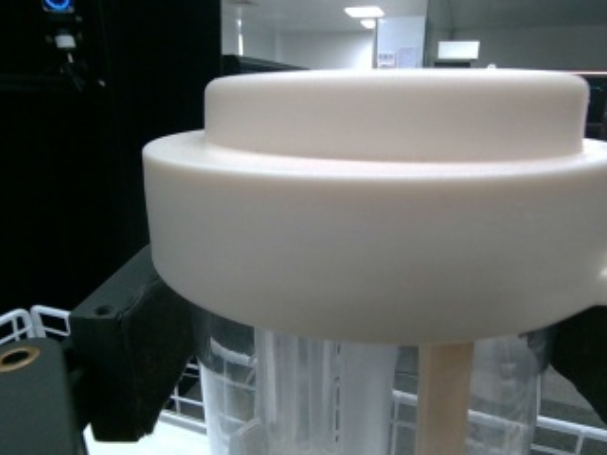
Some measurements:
What distance separates pixel (x=103, y=143) from the camera? 1.21 m.
Tell me how far into the scene pixel (x=112, y=167) sits, measured from the camera. 1.23 m.
Of pixel (x=509, y=76) and pixel (x=202, y=46), which sits deeper in the scene? Pixel (x=202, y=46).
Looking at this photo, is pixel (x=131, y=321) farther from the camera than pixel (x=90, y=226)? Reply YES or NO. NO.
What's the z-distance of pixel (x=164, y=76) from the camera? 1.25 m.
Pixel (x=202, y=46) from pixel (x=131, y=321), distance? 1.30 m.
What is the distance between pixel (x=112, y=167) and pixel (x=90, y=226), measured point to point? 0.21 m.
